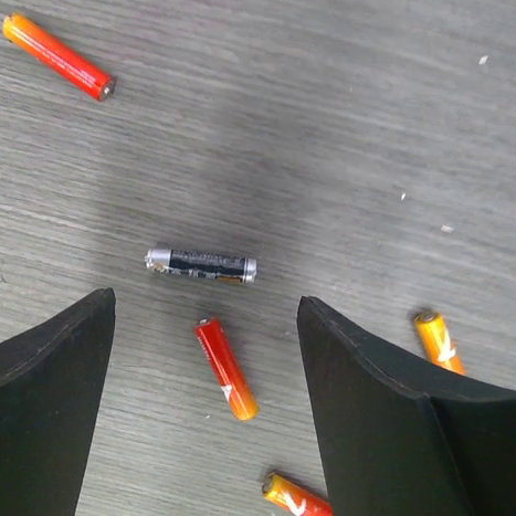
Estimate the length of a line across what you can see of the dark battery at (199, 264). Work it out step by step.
Physical size ≈ 4.3 cm
Edge pixels: (145, 258), (257, 272)
Apparent size = sqrt((257 - 145)^2 + (272 - 258)^2) = 113 px
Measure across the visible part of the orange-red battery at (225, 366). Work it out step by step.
Physical size ≈ 4.4 cm
Edge pixels: (203, 319), (250, 418)
Apparent size = sqrt((250 - 203)^2 + (418 - 319)^2) = 110 px
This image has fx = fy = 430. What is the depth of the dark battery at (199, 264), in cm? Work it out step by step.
Depth = focal length * physical size / apparent size = 430 * 4.3 / 113 = 16.4 cm
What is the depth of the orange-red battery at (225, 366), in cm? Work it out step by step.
Depth = focal length * physical size / apparent size = 430 * 4.4 / 110 = 17.2 cm
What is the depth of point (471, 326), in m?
0.172
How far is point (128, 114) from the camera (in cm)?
16.7
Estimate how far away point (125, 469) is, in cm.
18.5
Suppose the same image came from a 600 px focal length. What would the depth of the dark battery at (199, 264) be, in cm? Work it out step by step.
Depth = focal length * physical size / apparent size = 600 * 4.3 / 113 = 22.8 cm
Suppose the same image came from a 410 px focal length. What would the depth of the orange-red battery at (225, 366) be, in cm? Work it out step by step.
Depth = focal length * physical size / apparent size = 410 * 4.4 / 110 = 16.4 cm
